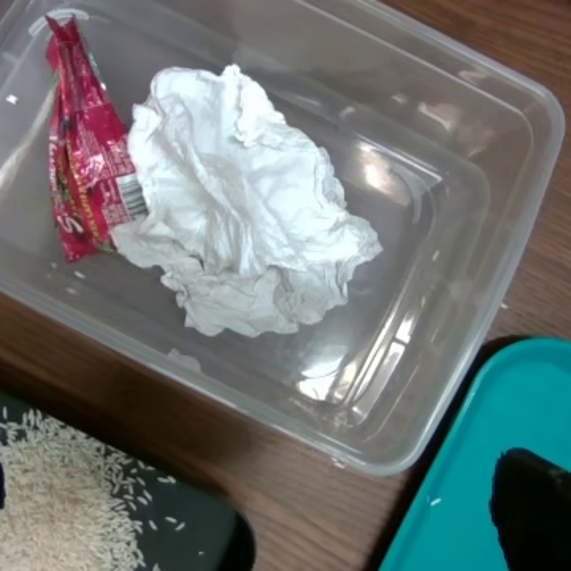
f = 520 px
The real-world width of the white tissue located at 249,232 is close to 12 centimetres.
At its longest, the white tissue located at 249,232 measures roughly 16 centimetres.
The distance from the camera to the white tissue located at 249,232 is 29 centimetres.
